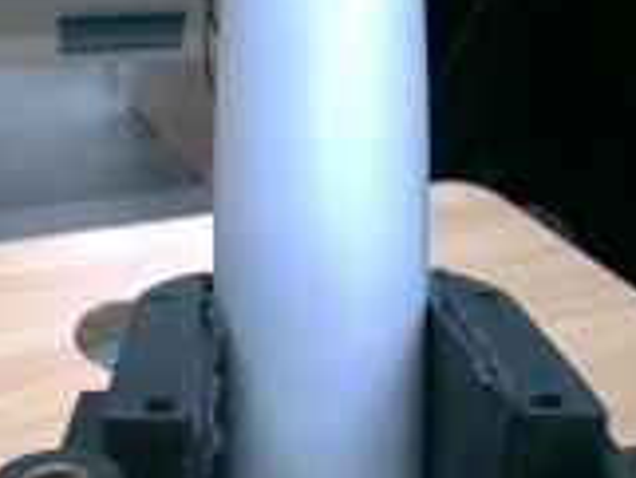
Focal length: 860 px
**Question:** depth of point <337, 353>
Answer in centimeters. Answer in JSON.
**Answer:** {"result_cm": 9.1}

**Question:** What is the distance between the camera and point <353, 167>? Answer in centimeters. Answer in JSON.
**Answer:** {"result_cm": 9.2}

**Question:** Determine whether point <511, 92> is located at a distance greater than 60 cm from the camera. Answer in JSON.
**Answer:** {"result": true}

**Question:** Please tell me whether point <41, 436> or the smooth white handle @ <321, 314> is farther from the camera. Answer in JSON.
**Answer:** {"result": "point <41, 436>"}

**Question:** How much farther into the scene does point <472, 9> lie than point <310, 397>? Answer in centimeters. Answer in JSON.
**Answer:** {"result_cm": 127.1}

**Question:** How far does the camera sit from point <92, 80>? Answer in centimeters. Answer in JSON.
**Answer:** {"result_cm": 220.8}

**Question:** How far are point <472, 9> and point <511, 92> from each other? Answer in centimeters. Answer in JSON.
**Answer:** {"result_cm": 15.6}

